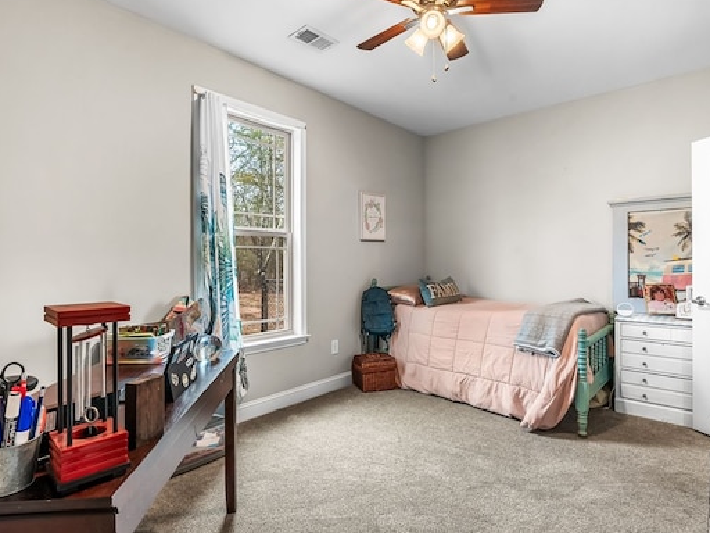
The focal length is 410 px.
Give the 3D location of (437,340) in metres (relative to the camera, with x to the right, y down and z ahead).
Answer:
(0.71, 0.64, 3.56)

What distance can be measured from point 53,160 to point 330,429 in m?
2.30

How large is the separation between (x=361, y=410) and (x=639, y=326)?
2201 mm

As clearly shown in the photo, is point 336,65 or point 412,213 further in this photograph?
point 412,213

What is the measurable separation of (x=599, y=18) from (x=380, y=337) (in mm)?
2978

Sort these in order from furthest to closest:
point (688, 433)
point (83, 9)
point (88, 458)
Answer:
point (688, 433), point (83, 9), point (88, 458)

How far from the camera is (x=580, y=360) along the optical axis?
2.76 m

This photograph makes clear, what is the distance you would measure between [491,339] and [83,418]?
9.37ft

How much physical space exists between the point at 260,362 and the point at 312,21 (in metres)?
2.37

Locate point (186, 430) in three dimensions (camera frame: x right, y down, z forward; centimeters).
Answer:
(-51, 50, 126)

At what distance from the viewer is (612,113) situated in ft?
11.6

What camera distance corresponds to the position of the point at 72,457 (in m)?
0.79

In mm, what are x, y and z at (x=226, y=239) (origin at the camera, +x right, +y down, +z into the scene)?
(-869, -184, 2825)

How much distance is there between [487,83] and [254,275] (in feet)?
8.09

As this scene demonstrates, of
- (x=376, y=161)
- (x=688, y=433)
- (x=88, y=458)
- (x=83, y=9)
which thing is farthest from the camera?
(x=376, y=161)

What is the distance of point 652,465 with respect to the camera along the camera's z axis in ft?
7.68

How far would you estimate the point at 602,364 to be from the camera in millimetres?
3170

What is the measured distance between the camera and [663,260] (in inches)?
128

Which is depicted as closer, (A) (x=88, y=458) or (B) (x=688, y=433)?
(A) (x=88, y=458)

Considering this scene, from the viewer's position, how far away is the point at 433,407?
3319 millimetres

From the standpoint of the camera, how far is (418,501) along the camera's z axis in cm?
203

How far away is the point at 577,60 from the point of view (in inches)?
117

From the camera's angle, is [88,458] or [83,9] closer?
[88,458]
